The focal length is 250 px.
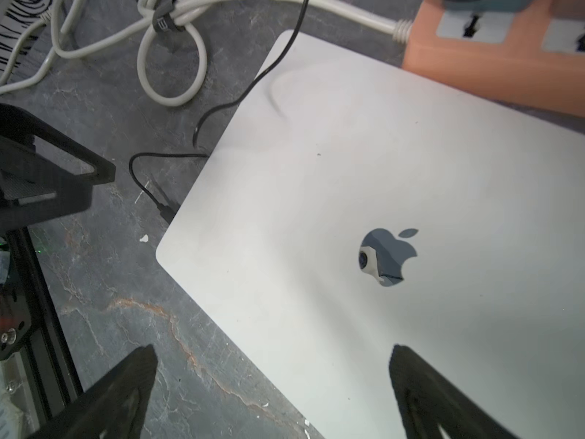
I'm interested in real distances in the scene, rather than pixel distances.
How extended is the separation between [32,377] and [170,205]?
233 mm

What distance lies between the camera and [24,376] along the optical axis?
24.0 cm

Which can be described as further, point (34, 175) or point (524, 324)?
point (524, 324)

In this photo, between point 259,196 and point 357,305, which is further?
point 259,196

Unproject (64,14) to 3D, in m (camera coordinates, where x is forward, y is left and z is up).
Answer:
(0.318, 0.321, 0.269)

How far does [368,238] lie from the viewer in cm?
16.0

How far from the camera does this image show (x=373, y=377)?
0.488ft

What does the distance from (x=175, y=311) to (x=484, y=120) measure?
0.254 metres

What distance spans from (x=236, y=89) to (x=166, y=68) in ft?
0.310

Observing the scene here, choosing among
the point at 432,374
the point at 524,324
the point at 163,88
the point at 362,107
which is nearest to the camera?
the point at 432,374

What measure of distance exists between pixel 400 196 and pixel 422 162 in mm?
24

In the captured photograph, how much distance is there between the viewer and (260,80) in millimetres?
200

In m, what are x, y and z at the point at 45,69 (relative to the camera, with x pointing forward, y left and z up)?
(0.307, 0.338, 0.190)

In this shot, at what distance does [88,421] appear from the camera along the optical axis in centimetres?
5.8

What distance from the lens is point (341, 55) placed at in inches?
7.25

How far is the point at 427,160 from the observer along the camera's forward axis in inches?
6.24

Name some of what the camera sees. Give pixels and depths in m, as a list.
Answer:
- white laptop [348,152]: 0.172 m
- apple logo [389,254]: 0.156 m

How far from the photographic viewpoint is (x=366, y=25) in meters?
0.196
